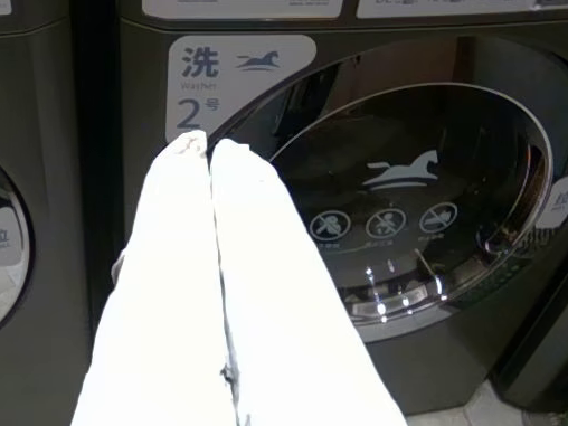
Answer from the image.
Q1. Give me the range from the camera to the spot at (374,202).
1: 56 centimeters
2: 99 centimeters
3: 31 centimeters
A1. 2

Q2. How far away does the spot at (30,153) sit from the point where this was shot?
1: 164 centimeters
2: 81 centimeters
3: 332 centimeters
A2. 2

Q3. which is nearer, the spot at (454,353) or the spot at (509,205)
1: the spot at (509,205)
2: the spot at (454,353)
A3. 1

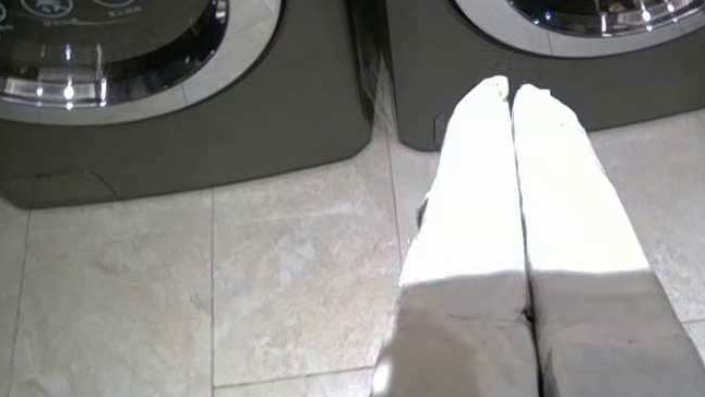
Q4. Give me the range from the camera to the spot at (329,123).
1: 71 centimeters
2: 123 centimeters
A4. 2

Q5. How far away does the floor at (107,299) sit from the point where this was shot?
1: 133 centimeters
2: 254 centimeters
3: 70 centimeters
A5. 1

Q6. which is nearer, the spot at (288,106) or the spot at (115,263)
1: the spot at (115,263)
2: the spot at (288,106)
A6. 2

